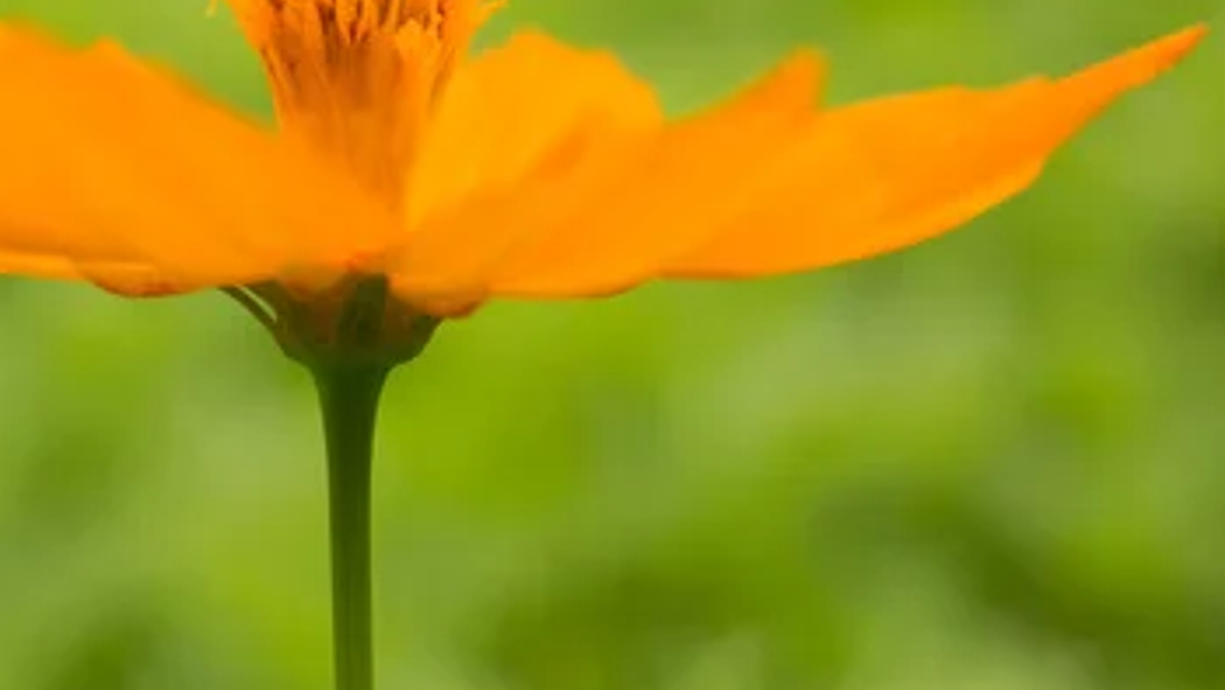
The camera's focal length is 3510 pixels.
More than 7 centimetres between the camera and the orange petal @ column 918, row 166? Yes
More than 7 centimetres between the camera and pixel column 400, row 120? Yes
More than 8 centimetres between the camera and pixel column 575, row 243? Yes
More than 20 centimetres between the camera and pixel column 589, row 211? No
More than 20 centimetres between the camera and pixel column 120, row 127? No
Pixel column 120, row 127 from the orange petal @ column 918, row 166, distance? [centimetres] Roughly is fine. About 3 centimetres.
